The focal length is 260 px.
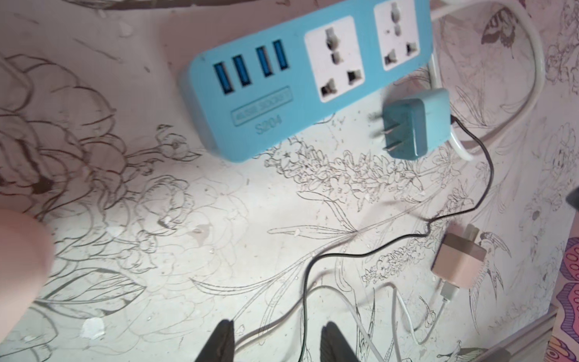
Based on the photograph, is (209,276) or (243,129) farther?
(209,276)

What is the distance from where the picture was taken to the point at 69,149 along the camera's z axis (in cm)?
11.7

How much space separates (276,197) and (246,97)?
0.234 feet

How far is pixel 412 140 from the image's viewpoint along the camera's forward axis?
0.196 metres

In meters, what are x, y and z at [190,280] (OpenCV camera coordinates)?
(-0.061, 0.057, 0.155)

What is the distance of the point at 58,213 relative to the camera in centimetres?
11.8

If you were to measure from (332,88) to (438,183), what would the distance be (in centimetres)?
17.6

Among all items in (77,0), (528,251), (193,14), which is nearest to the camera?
(77,0)

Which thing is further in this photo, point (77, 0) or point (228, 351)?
point (77, 0)

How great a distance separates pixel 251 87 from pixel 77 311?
13.9 cm

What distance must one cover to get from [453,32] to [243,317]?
0.280 m

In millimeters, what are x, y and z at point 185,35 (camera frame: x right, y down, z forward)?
(-53, -69, 133)

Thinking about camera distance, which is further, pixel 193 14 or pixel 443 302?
pixel 443 302

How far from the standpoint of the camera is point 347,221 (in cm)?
21.1

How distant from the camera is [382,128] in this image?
0.213m

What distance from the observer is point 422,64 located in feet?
0.582

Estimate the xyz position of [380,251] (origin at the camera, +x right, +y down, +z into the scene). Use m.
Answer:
(0.082, 0.061, 0.239)

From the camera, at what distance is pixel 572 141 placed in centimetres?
41.5

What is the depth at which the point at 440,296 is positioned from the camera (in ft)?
1.002

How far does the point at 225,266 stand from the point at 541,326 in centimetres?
64.4

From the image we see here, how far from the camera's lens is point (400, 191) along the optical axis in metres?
0.237

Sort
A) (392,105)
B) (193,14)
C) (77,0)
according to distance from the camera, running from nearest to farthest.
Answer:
1. (77,0)
2. (193,14)
3. (392,105)
